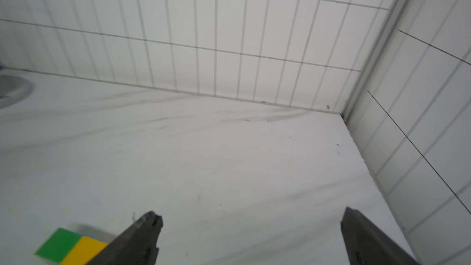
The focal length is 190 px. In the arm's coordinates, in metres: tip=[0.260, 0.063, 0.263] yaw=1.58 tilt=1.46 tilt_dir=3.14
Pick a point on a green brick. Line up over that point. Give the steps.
Green brick: pixel (54, 250)
Where the gripper would land: below the picture
Offset right in the picture ≈ -0.231 m
Offset up in the picture ≈ 0.058 m
Picture right, in the arm's axes = (cos(yaw), sin(yaw)) = (cos(1.58), sin(1.58)) = (-0.009, 1.000)
Picture up, in the arm's axes = (-sin(yaw), cos(yaw)) = (-1.000, -0.009)
Move = offset right · picture right + offset up · picture up = -0.231 · (-0.009, 1.000) + 0.058 · (-1.000, -0.009) = (-0.056, -0.232) m
New position = tip + move = (0.260, 0.063) + (-0.056, -0.232) = (0.204, -0.169) m
Length of the move = √((-0.056)² + (-0.232)²) = 0.239 m
Lined up already (within 0.02 m)? 0.239 ≥ 0.02, so no
